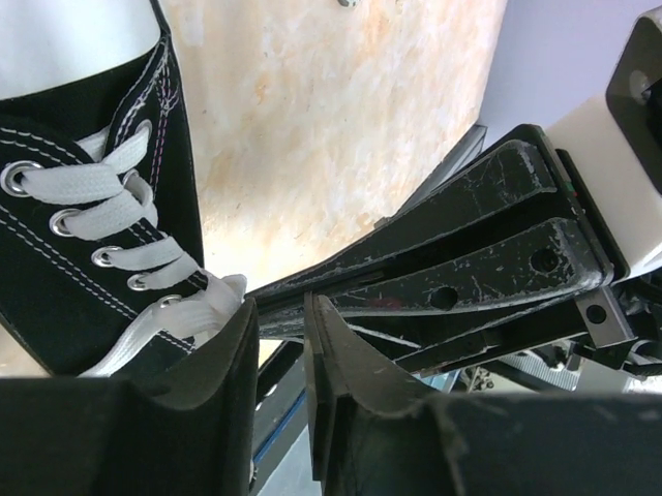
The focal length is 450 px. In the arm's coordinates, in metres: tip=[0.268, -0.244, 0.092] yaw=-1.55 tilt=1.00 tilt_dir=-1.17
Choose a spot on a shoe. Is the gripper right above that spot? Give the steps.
Shoe: pixel (16, 154)
Spot straight below the gripper: (129, 236)
Error right in the picture ≈ -0.053 m
Error up in the picture ≈ 0.061 m
Picture right, in the arm's axes = (cos(yaw), sin(yaw)) = (cos(-1.55), sin(-1.55)) = (0.021, -1.000)
Picture up, in the arm's axes = (-sin(yaw), cos(yaw)) = (1.000, 0.021)
Move = error right × picture right + error up × picture up = -0.053 × (0.021, -1.000) + 0.061 × (1.000, 0.021) = (0.060, 0.054) m
New position = tip + move = (0.268, -0.244) + (0.060, 0.054) = (0.328, -0.190) m
Distance to move = √(0.060² + 0.054²) = 0.081 m
Lined up (within 0.02 m)? 0.081 ≥ 0.02, so no
